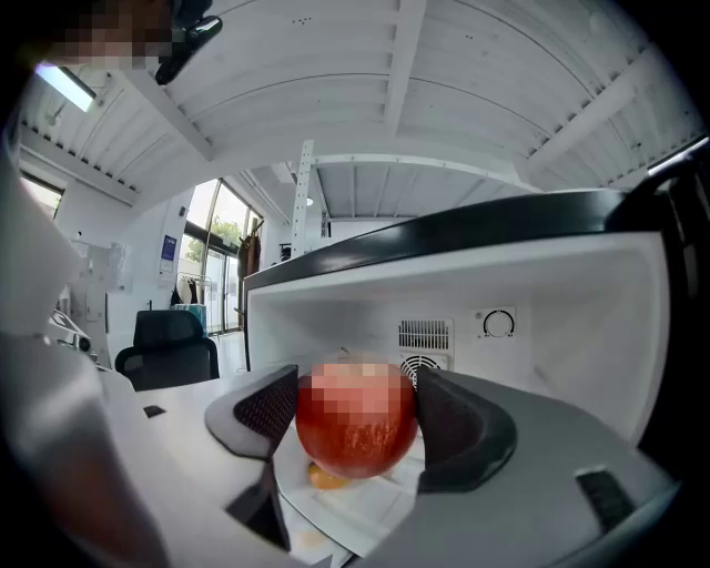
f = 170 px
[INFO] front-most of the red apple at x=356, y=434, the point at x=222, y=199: the red apple at x=356, y=434
